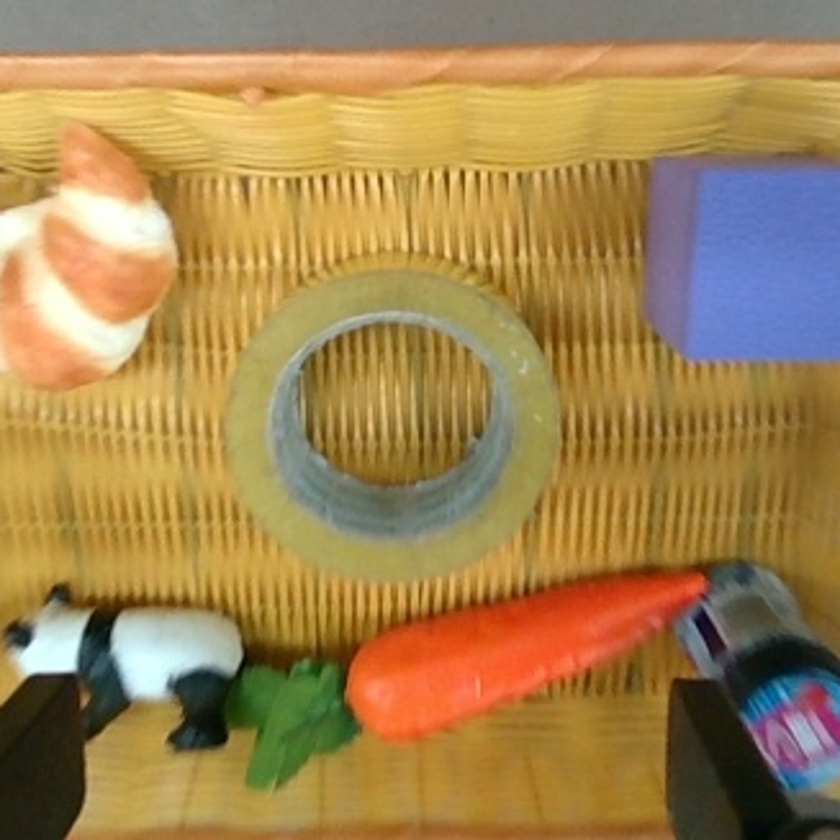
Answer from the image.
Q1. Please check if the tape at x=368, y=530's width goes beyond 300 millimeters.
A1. no

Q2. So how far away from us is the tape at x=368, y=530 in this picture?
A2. 352 millimeters

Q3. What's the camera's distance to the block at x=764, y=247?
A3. 307 millimeters

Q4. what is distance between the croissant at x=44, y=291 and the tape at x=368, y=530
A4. 136 millimeters

